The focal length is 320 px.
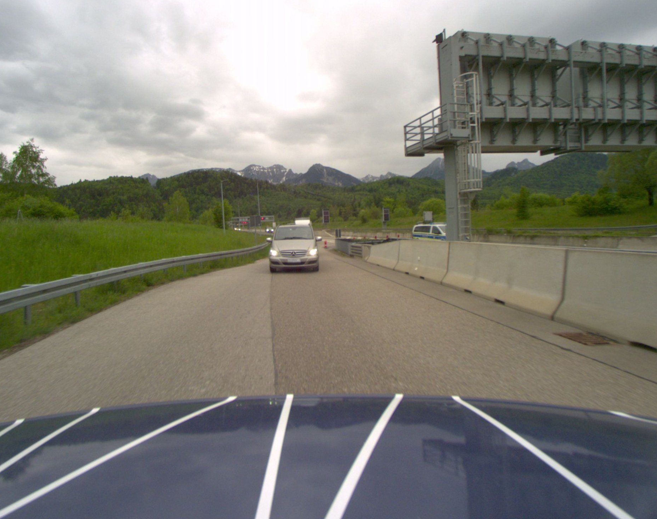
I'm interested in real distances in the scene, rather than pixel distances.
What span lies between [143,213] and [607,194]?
60870 mm

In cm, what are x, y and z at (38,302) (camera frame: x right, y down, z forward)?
(-497, 75, 505)

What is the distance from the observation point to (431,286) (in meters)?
9.64

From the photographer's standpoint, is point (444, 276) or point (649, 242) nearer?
point (444, 276)

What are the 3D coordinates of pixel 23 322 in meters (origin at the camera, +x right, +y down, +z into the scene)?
(-5.20, 1.09, 5.02)

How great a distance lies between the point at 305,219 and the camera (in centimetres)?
4780

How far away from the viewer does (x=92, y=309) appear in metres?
6.21

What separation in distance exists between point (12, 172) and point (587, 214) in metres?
73.1

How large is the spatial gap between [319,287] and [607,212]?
173ft

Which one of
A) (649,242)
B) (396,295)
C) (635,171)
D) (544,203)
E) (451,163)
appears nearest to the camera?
(396,295)

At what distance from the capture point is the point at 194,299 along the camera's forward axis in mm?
7937

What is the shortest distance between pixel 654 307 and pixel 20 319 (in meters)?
9.18

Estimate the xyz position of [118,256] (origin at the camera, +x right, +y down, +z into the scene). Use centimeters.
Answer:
(-821, -9, 1172)

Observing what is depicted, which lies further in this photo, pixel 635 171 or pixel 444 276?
pixel 635 171

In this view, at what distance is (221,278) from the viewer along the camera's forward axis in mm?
11347

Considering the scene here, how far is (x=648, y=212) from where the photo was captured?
4313 cm

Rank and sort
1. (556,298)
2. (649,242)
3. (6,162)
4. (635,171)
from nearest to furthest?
(556,298) < (649,242) < (6,162) < (635,171)

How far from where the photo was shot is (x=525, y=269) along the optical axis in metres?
6.49

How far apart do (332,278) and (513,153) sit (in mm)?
11684

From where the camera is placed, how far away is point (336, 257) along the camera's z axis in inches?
807

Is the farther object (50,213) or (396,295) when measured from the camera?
(50,213)

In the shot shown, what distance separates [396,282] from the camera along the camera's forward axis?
10530mm

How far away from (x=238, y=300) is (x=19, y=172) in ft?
140
